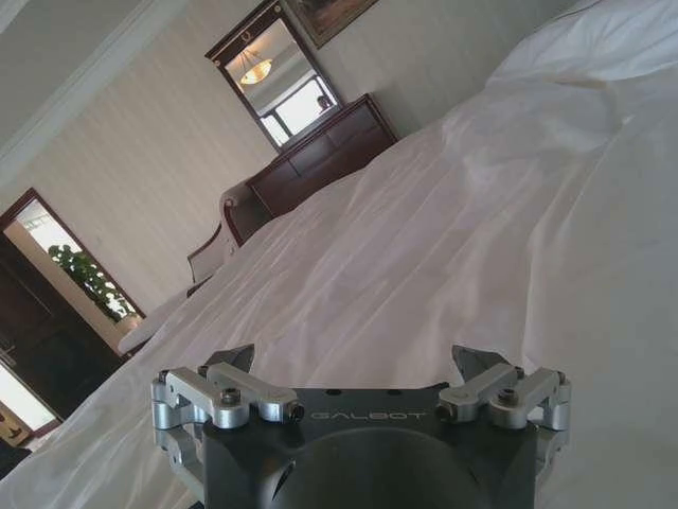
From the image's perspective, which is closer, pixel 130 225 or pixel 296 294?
pixel 296 294

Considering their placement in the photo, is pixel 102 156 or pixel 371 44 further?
pixel 102 156

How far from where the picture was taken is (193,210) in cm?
393.2

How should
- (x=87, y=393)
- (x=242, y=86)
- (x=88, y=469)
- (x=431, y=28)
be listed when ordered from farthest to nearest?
(x=87, y=393) → (x=242, y=86) → (x=431, y=28) → (x=88, y=469)

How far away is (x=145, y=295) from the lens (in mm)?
4382

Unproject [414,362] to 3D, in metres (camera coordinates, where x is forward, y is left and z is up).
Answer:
(0.318, -0.062, -0.080)

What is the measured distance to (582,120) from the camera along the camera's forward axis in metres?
0.518

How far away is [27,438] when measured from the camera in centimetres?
414.4

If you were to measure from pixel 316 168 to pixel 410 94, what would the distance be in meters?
0.972

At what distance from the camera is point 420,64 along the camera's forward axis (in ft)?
10.440

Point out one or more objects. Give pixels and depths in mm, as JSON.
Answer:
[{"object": "white bedding", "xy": [476, 234], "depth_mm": 442}]

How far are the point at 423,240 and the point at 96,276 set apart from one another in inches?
197.99

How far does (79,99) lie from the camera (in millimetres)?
3636

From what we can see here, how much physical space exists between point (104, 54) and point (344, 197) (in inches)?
133.01

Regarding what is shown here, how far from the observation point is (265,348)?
0.510 meters

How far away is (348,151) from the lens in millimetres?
3045

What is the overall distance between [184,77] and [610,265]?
12.612ft

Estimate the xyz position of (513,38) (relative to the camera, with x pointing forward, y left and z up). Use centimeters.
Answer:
(301.0, -130.9, 160.3)
